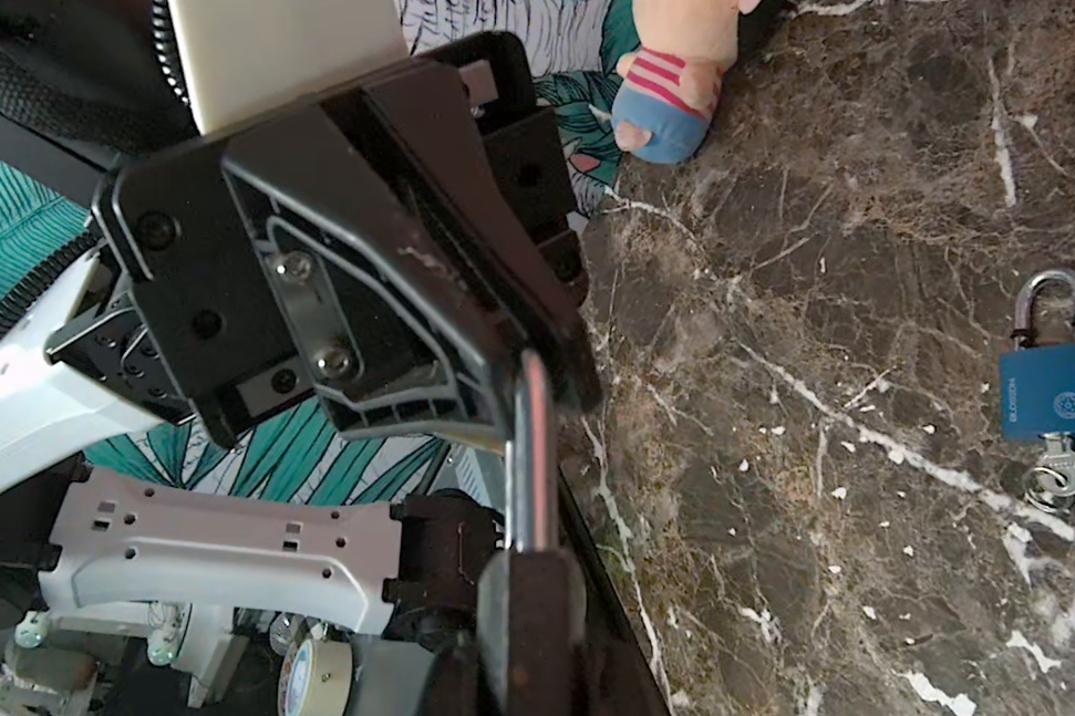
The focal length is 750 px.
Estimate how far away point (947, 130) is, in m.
0.404
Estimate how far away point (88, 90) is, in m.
0.204
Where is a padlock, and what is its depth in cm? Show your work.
Pixel: (1050, 376)
Edges: (1049, 269), (1056, 434)
Apparent span = √((1056 − 1049)² + (434 − 269)²) = 165 px
Real span ≈ 7.2 cm
Depth = focal length × real span / apparent span = 750 × 7.2 / 165 = 32.7 cm
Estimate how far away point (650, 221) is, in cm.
62.6
